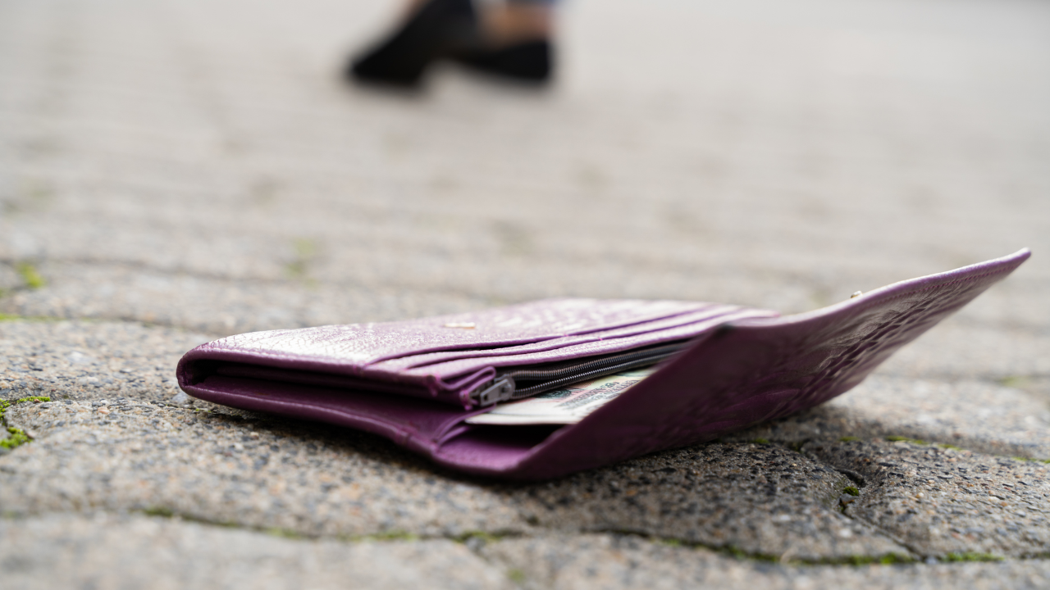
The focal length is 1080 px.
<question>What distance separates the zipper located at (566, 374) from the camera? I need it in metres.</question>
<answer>0.267 metres</answer>
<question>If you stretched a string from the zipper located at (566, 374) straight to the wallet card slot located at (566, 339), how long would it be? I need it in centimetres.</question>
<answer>1.5 centimetres</answer>
